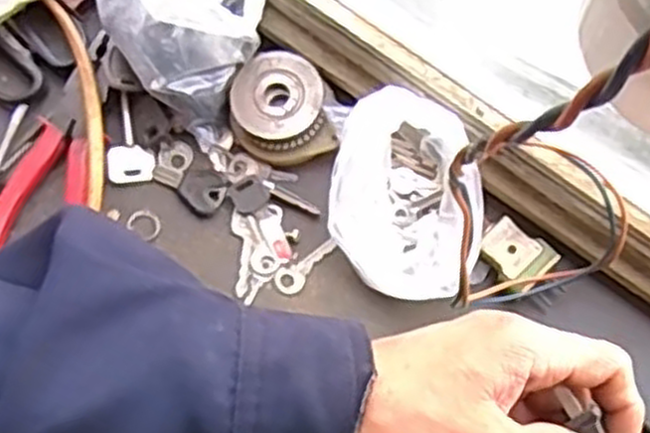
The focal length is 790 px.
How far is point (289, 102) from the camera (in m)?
0.488
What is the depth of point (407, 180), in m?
0.445
